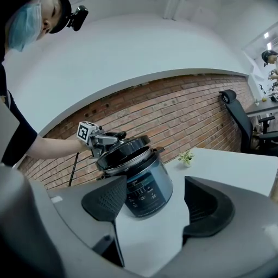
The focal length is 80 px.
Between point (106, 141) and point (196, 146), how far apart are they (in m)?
0.711

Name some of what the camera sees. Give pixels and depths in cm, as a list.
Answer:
- lid [122, 151]: 23.7 cm
- cooker [155, 203]: 20.9 cm

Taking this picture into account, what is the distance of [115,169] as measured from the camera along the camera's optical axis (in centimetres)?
22.8

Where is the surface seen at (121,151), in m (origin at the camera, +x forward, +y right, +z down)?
(0.237, -0.051, 0.036)

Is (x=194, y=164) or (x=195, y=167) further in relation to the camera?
(x=194, y=164)

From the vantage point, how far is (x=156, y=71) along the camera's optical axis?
49.8cm

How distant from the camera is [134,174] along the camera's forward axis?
0.217 metres

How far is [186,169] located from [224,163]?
201mm

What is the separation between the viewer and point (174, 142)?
0.627m

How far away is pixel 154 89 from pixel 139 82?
0.141 meters

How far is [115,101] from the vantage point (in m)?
0.637

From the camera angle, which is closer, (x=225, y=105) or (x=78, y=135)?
(x=78, y=135)

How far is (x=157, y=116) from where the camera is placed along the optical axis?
63.2 cm

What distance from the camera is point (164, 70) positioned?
0.498 metres

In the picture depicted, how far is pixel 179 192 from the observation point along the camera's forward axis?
0.277m

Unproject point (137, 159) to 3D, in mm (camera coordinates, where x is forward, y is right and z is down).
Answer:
(236, -6, 59)

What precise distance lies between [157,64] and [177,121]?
50.4cm

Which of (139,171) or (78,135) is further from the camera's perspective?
(78,135)
